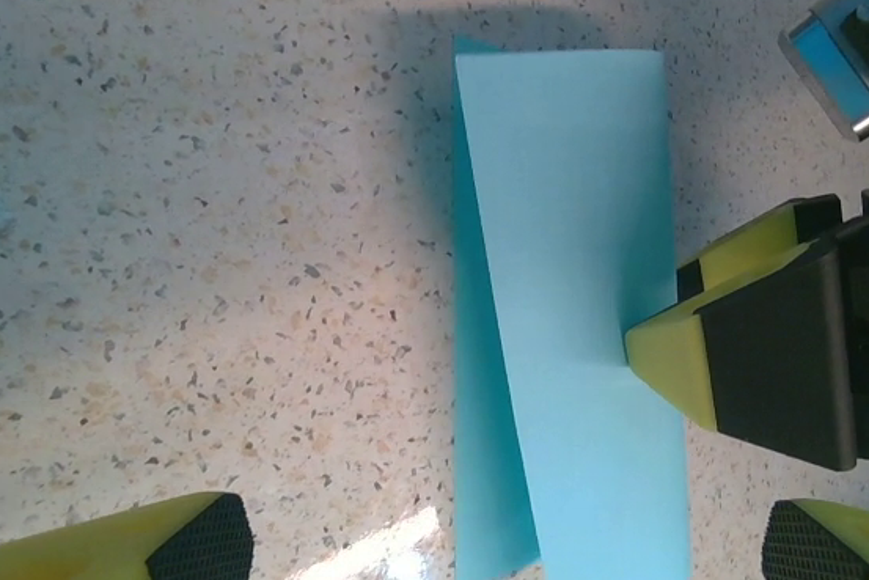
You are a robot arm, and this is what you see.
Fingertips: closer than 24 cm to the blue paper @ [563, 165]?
Yes.

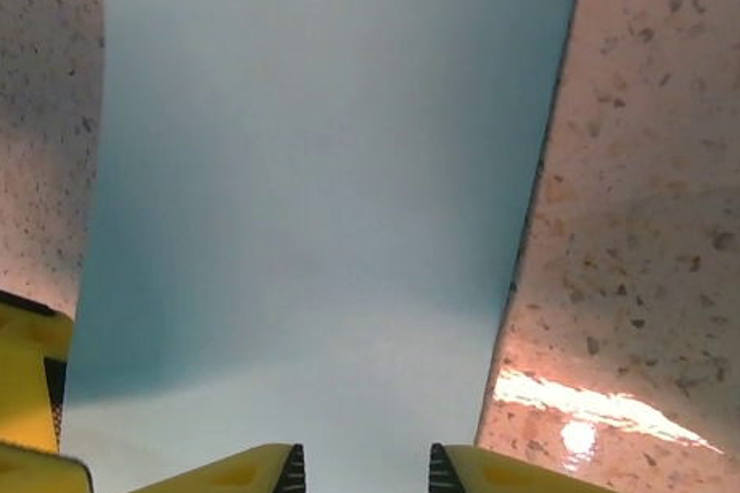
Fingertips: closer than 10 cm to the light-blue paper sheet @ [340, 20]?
Yes.

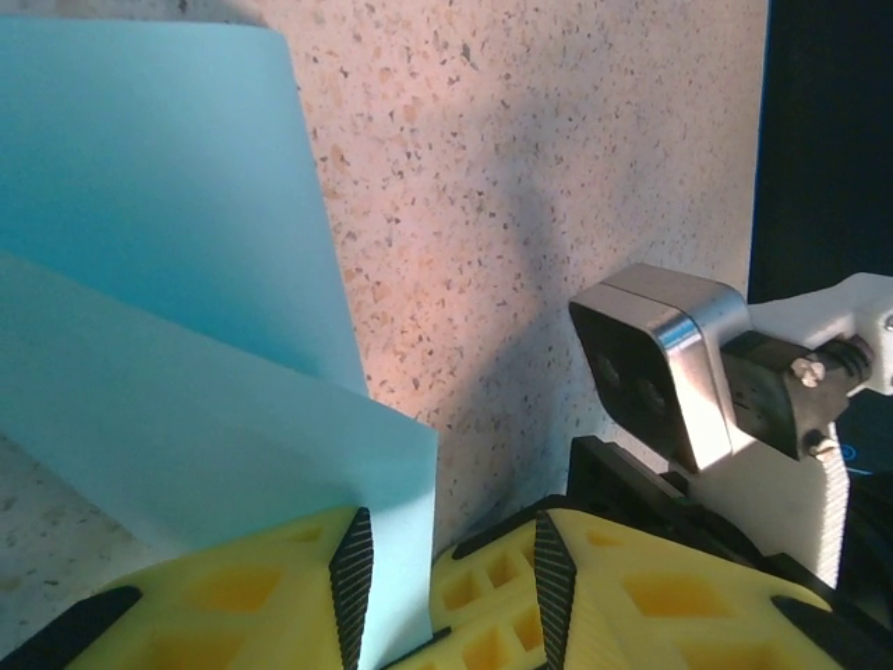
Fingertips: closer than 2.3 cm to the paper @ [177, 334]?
No.

